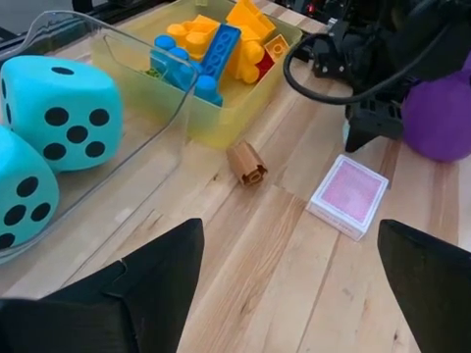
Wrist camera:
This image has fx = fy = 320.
Moving the smooth purple plastic bucket at <439, 109> which way, right or left, would make it more off-centre in the picture?
=> right
If you stood in front of the camera looking at it, would the smooth purple plastic bucket at <439, 109> be on your right?
=> no
